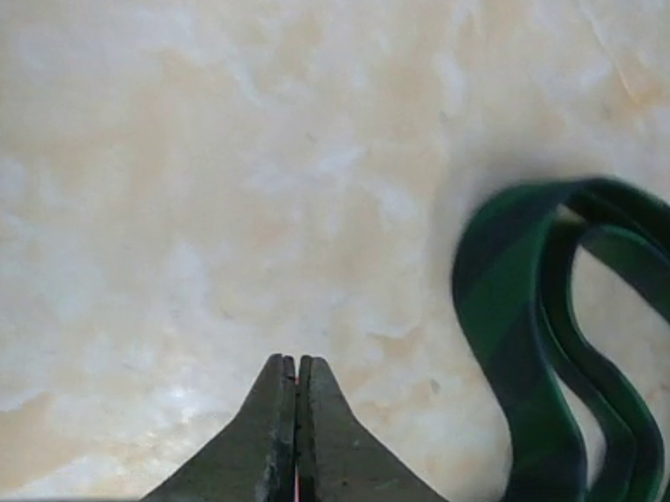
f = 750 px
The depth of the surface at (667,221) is 346 mm.
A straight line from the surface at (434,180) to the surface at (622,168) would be 118 mm long.
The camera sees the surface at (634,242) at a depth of 351 mm.
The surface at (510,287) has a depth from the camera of 290 mm.
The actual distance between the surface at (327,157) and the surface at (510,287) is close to 86 mm.
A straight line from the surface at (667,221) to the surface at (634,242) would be 16 mm long.
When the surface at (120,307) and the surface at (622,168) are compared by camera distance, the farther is the surface at (622,168).
